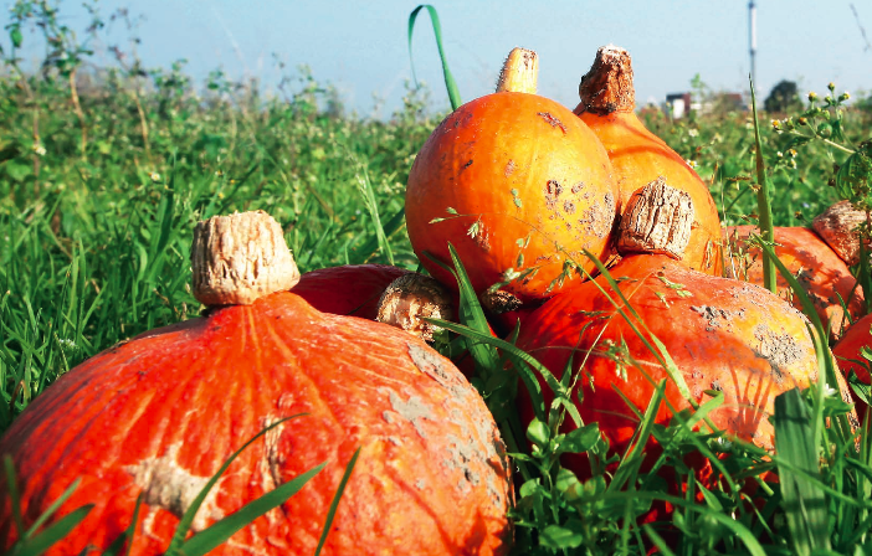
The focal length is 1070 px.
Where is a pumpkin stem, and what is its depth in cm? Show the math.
Pixel: (240, 260)
Opposite edges: (191, 266), (290, 253)
Apparent span = √((290 - 191)² + (266 - 253)²) = 100 px
True span ≈ 4.7 cm
Distance = focal length · true span / apparent span = 1070 · 4.7 / 100 = 50.3 cm
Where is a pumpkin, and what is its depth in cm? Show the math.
Pixel: (687, 329)
Opposite edges: (526, 322), (844, 384)
Apparent span = √((844 - 526)² + (384 - 322)²) = 324 px
True span ≈ 16.7 cm
Distance = focal length · true span / apparent span = 1070 · 16.7 / 324 = 55.2 cm
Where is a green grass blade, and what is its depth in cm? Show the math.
Pixel: (763, 202)
Opposite edges: (748, 76), (773, 292)
Apparent span = √((773 - 748)² + (292 - 76)²) = 217 px
True span ≈ 13.6 cm
Distance = focal length · true span / apparent span = 1070 · 13.6 / 217 = 67.1 cm
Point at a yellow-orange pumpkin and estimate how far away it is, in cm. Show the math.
Pixel: (511, 194)
Opposite edges: (406, 219), (610, 166)
Apparent span = √((610 - 406)² + (219 - 166)²) = 211 px
True span ≈ 11.6 cm
Distance = focal length · true span / apparent span = 1070 · 11.6 / 211 = 58.8 cm
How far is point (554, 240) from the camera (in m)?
0.583
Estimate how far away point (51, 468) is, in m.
0.458
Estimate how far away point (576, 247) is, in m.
0.592
